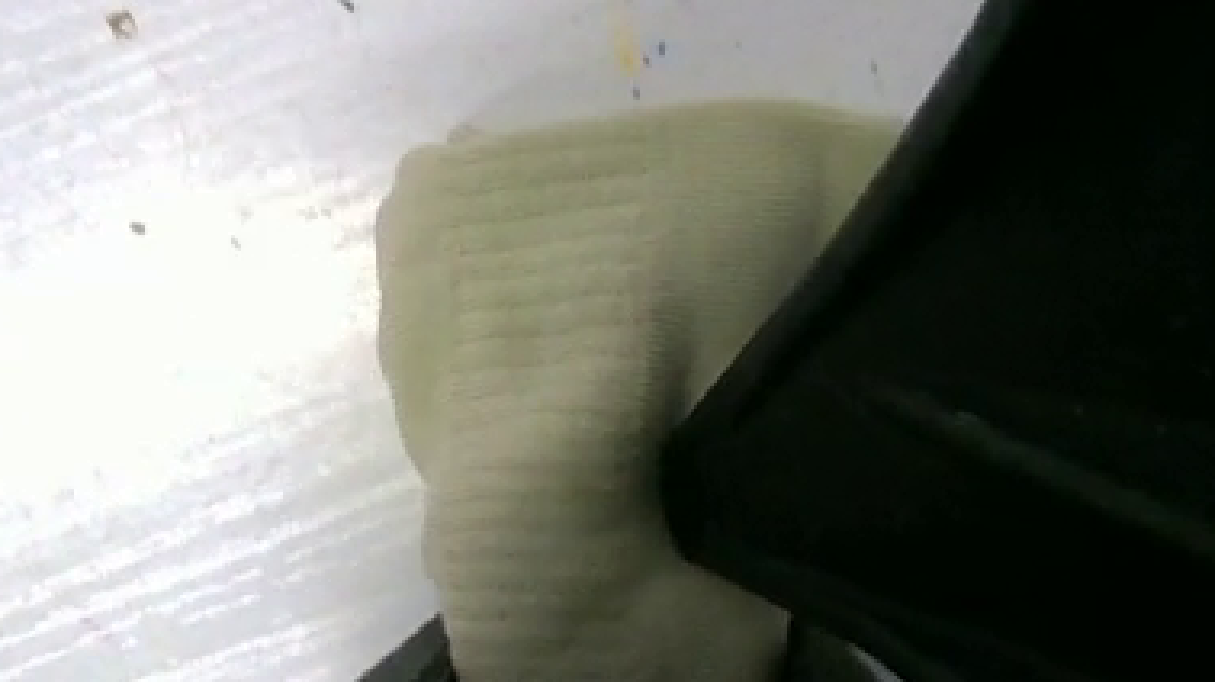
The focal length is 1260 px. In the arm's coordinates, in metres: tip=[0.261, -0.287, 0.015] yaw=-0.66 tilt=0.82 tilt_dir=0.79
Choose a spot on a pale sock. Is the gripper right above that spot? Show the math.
Pale sock: pixel (596, 442)
Spot straight below the gripper: (636, 633)
Error right in the picture ~ -0.007 m
Error up in the picture ~ 0.024 m
Picture right, in the arm's axes = (cos(yaw), sin(yaw)) = (cos(-0.66), sin(-0.66)) = (0.790, -0.613)
Picture up, in the arm's axes = (-sin(yaw), cos(yaw)) = (0.613, 0.790)
Move = error right * picture right + error up * picture up = -0.007 * (0.790, -0.613) + 0.024 * (0.613, 0.790) = (0.009, 0.023) m
Target = tip + move = (0.261, -0.287) + (0.009, 0.023) = (0.270, -0.264) m
Length of the move = sqrt(0.009**2 + 0.023**2) = 0.025 m
Lined up (within 0.02 m)? 0.025 >= 0.02, so no
